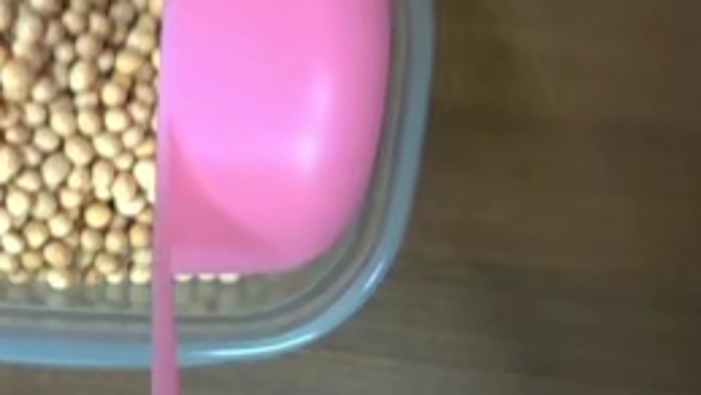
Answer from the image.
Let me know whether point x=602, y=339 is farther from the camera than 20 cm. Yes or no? Yes
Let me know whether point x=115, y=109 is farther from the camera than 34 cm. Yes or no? No
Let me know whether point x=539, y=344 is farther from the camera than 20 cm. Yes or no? Yes
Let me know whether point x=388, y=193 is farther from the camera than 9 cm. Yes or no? Yes
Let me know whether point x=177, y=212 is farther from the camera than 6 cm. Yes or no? Yes
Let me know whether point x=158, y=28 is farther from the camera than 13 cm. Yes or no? Yes
